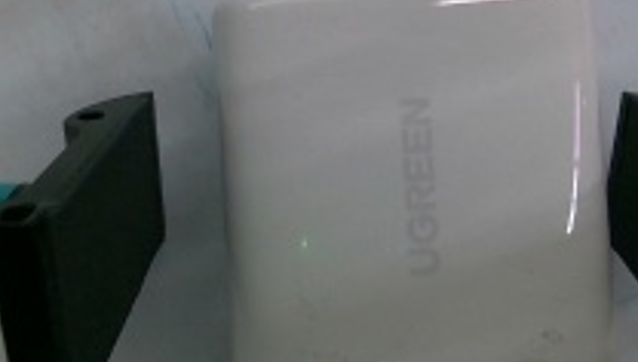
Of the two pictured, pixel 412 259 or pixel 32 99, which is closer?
pixel 412 259

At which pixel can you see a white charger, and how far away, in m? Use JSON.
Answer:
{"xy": [415, 207], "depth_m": 0.075}

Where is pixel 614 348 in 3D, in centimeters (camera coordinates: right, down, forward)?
(3.4, 1.9, 7.7)

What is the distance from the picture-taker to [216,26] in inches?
3.03

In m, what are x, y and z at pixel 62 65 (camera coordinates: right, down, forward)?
(-0.040, -0.018, 0.102)

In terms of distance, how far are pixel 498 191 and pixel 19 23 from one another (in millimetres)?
77

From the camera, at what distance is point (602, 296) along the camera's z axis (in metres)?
0.076

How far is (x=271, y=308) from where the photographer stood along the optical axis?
7.5 cm

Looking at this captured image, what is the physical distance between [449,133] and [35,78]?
2.59 inches

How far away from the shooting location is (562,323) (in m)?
0.075

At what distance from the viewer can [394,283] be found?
0.075 meters

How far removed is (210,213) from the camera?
0.103 m

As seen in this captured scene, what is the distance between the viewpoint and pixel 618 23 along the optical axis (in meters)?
0.102

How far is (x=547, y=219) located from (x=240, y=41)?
40 millimetres

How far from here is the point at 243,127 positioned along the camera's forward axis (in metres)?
0.075

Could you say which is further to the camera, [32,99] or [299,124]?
[32,99]
